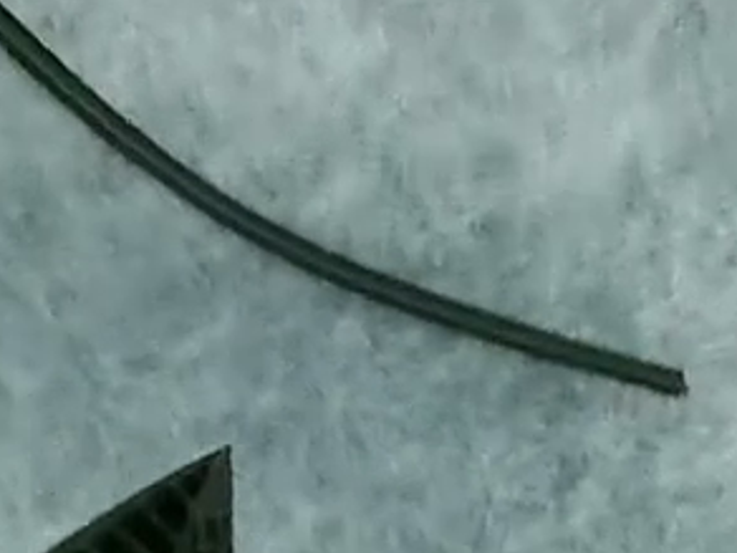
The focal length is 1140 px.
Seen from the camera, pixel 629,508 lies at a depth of 0.180 m.
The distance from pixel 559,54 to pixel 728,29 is 0.023 m.
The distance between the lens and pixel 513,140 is 0.171 m.
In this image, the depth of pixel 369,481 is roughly 0.179 m.
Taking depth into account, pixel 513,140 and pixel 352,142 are 0.024 m apart.
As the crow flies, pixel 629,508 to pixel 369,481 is 0.041 m.
